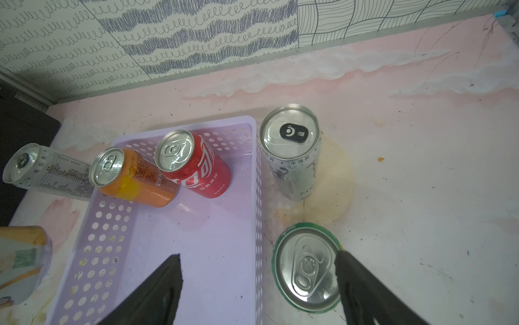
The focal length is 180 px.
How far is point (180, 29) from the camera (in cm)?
39.9
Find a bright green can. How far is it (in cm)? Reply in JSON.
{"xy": [307, 248], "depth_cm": 15.2}
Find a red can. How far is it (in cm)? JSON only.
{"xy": [188, 160], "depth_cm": 21.4}
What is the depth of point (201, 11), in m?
0.367
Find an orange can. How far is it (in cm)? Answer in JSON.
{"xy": [125, 176], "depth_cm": 23.8}
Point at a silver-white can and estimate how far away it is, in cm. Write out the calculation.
Position in the image: (289, 129)
Endpoints: (267, 160), (320, 144)
Span in the image = √((320 - 267)² + (160 - 144)²) = 55 px
True span ≈ 4.8 cm
Depth = focal length × true span / span in the image = 180 × 4.8 / 55 = 15.7 cm
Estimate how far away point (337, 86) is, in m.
0.342
